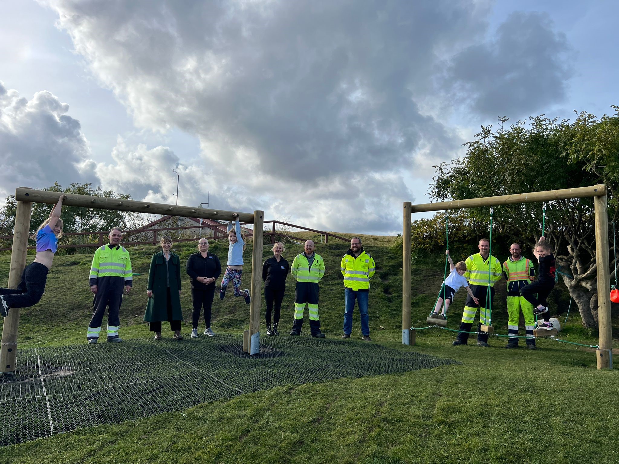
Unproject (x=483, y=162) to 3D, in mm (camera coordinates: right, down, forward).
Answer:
(4585, -1817, 11203)

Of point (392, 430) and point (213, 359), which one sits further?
point (213, 359)

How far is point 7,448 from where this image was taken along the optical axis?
3.10 meters

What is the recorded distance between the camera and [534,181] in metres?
11.0

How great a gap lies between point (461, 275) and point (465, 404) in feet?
16.0

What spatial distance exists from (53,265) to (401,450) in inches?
579

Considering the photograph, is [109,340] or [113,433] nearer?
[113,433]

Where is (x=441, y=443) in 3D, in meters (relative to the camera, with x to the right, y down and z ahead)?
(0.98, 1.57, 3.16)

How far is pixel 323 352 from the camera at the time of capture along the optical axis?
6.12 metres

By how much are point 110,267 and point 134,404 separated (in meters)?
3.64

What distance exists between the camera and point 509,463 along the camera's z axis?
294cm

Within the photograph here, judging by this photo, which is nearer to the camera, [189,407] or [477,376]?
[189,407]

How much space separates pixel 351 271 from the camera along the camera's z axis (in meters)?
8.02

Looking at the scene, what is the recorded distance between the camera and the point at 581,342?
9297 millimetres

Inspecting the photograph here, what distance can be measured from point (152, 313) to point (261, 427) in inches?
175

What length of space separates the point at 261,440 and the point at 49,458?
1463 mm

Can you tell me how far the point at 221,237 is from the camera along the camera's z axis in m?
16.5

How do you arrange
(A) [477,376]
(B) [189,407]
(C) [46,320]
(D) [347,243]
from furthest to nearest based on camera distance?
(D) [347,243] > (C) [46,320] > (A) [477,376] > (B) [189,407]

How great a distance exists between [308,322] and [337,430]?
274 inches

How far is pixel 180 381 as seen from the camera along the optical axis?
4.46 meters

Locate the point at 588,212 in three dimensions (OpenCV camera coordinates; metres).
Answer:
(7.13, -0.50, 10.88)

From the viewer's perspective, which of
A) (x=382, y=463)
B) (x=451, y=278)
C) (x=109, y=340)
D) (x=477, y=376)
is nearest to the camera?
(x=382, y=463)

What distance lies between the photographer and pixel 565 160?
1098cm
